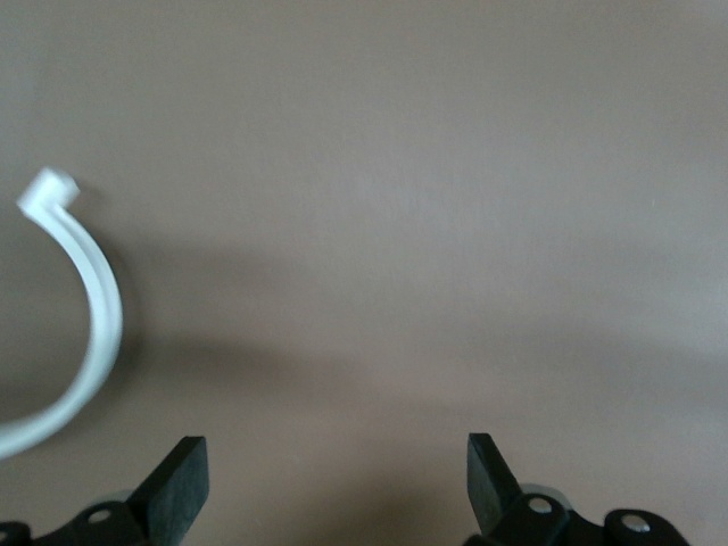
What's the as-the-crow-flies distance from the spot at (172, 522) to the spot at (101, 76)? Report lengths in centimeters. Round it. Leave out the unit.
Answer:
25
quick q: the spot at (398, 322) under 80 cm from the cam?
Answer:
Yes.
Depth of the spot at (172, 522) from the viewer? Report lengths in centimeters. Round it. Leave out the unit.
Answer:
12
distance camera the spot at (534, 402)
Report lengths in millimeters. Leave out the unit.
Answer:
346
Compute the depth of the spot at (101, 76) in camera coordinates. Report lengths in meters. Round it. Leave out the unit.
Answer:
0.25
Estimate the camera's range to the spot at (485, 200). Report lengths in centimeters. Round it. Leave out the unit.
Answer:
31
